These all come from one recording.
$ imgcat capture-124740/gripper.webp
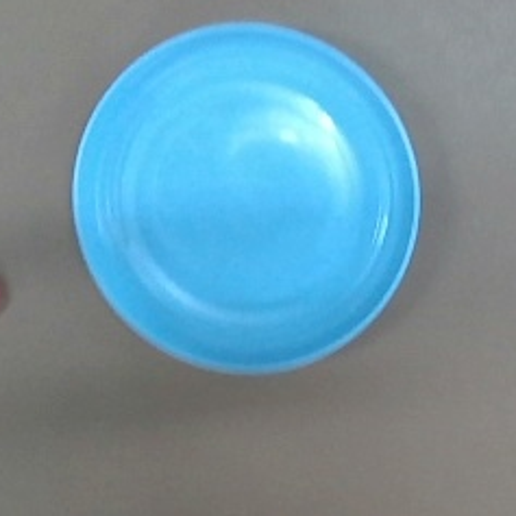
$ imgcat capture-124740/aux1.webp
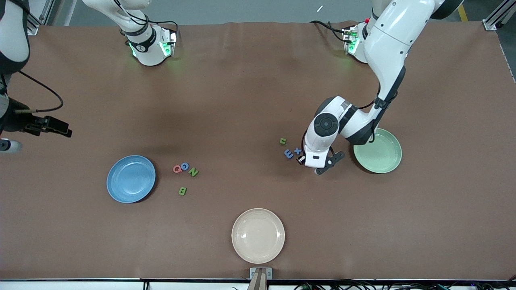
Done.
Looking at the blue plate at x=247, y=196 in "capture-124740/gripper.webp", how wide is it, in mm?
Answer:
Edge to edge, the blue plate at x=247, y=196 in "capture-124740/gripper.webp" spans 198 millimeters.
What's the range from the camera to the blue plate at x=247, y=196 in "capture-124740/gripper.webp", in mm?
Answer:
The scene depth at the blue plate at x=247, y=196 in "capture-124740/gripper.webp" is 500 millimeters.
